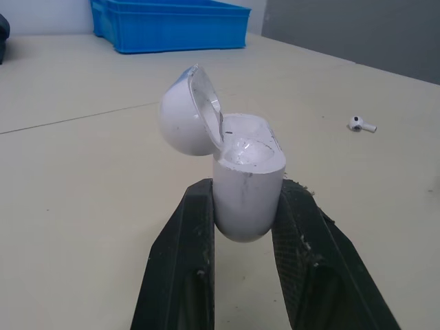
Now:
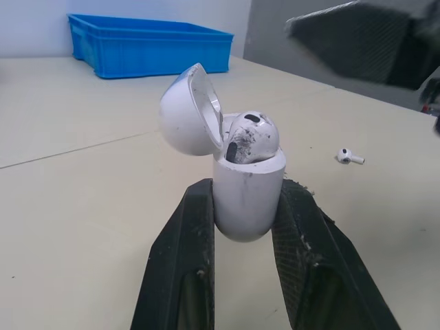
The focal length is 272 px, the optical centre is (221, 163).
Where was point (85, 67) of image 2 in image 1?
[105, 43]
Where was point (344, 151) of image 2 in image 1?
[356, 119]
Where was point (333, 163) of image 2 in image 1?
[345, 130]
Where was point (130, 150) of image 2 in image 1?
[148, 116]
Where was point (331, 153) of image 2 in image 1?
[343, 122]
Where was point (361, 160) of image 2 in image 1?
[373, 128]
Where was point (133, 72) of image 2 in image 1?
[150, 47]
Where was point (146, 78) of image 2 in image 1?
[163, 53]
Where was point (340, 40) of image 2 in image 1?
out of view
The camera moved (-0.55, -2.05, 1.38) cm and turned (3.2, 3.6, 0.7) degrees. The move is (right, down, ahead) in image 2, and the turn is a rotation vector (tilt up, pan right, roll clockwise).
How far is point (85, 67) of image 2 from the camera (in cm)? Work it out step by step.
Same point in image 1: (105, 43)
Lens distortion: small
With the camera's turn undone = (105, 43) rotated by (-3.2, -3.6, -0.7) degrees = (86, 59)
Disparity in y = 59 - 67 = -8 px, too small to triangulate
Estimated depth ~ 52.6 cm
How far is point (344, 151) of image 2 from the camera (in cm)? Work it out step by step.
Same point in image 1: (356, 119)
Lens distortion: small
With the camera's turn undone = (356, 119) rotated by (-3.2, -3.6, -0.7) degrees = (334, 134)
Disparity in y = 134 - 151 = -17 px
Pixels from centre = 134 - 163 = -29 px
Depth = (focal length * move down - pixels from centre * move ahead) / disparity = (272 * (-2.05) - (-29) * 1.38) / (-17) = (-557.6 - (-40.02)) / (-17) = -517.58 / (-17) = 30.4 cm
